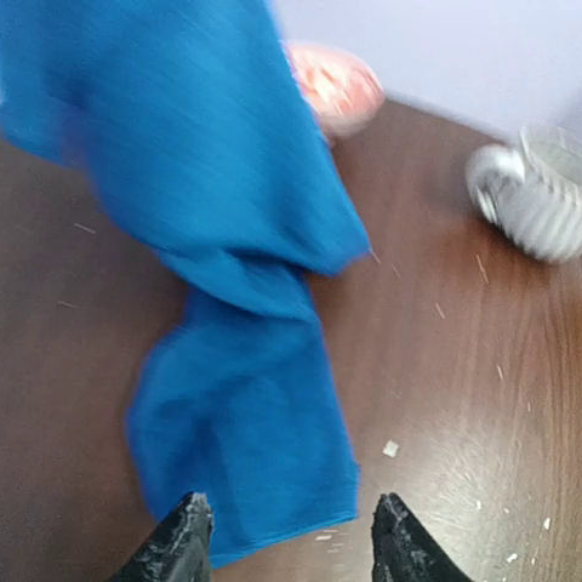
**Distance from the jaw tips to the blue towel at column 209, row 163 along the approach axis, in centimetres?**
Roughly 10.2 centimetres

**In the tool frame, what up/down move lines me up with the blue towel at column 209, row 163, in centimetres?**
Up: 7.4 centimetres

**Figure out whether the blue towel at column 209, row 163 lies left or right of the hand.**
Left

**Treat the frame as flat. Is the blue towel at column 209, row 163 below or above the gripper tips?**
Above

